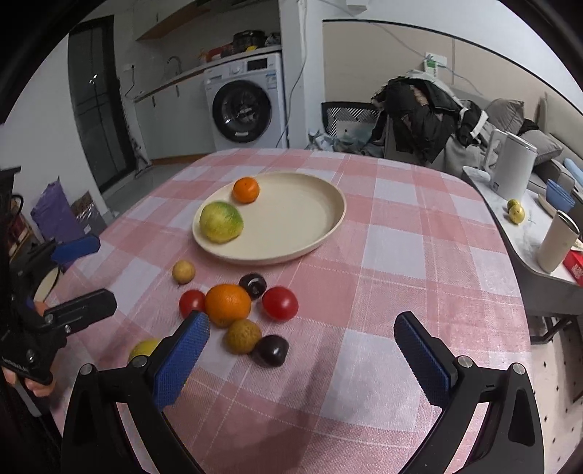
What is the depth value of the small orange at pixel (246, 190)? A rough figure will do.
Approx. 32 cm
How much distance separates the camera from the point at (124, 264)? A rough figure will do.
Approx. 26 cm
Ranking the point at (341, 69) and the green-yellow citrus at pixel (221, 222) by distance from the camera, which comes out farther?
The point at (341, 69)
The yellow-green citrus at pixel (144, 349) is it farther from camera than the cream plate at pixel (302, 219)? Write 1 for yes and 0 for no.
0
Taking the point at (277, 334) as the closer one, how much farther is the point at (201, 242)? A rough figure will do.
Approx. 6 cm
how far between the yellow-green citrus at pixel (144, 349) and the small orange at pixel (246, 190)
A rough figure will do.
Approx. 26 cm
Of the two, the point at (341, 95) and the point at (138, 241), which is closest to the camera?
The point at (138, 241)
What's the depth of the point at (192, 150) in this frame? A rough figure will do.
Approx. 208 cm
